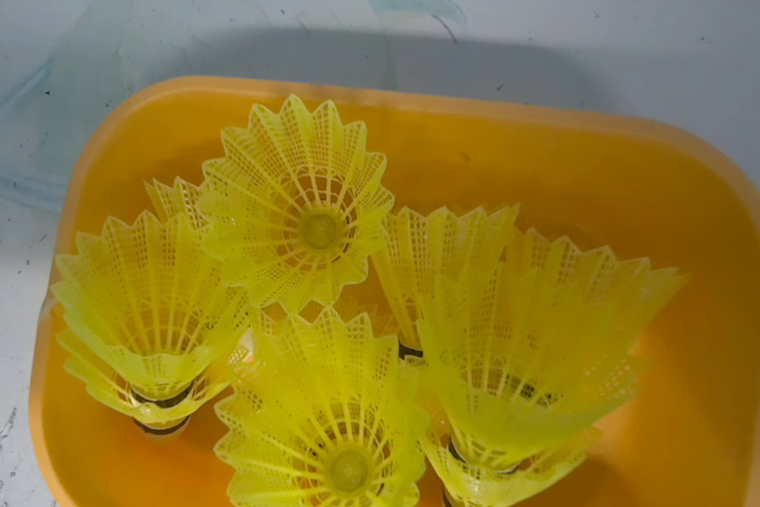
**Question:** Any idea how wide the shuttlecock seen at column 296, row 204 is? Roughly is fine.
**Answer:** Measured across, the shuttlecock seen at column 296, row 204 comes to 65 mm.

